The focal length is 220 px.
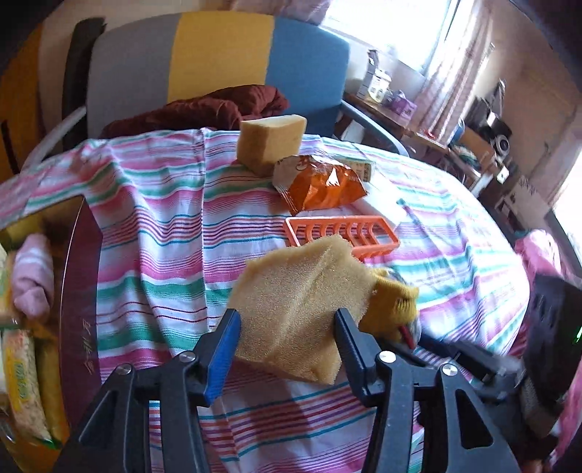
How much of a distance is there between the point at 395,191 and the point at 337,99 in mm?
776

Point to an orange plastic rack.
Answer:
[342,232]

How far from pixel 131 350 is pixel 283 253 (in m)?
0.130

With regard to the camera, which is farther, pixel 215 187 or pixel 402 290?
pixel 215 187

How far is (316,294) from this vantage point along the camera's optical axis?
12.0 cm

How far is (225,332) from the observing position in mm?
94

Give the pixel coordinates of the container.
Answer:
(79,283)

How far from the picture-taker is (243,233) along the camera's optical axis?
21.7 centimetres

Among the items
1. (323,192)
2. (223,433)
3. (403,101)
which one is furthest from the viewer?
(403,101)

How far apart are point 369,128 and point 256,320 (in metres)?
0.897

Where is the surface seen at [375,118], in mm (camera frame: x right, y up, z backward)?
(444, 672, -890)

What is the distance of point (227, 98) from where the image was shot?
0.558m

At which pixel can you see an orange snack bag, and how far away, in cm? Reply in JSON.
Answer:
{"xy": [320, 185], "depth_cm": 23.5}

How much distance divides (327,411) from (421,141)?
3.825ft

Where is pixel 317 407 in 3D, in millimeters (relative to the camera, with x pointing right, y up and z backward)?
(22, -109, -132)

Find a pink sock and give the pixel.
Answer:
[33,276]

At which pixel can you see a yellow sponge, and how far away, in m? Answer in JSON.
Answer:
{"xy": [298, 302], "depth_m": 0.115}

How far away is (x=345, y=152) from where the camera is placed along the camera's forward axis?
0.416 m

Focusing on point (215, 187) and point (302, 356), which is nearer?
point (302, 356)

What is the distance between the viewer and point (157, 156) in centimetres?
26.8

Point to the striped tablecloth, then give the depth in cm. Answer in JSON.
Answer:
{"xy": [163, 225], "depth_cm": 19.5}

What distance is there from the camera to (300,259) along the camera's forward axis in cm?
12.9

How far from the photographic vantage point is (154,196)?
21.7 cm
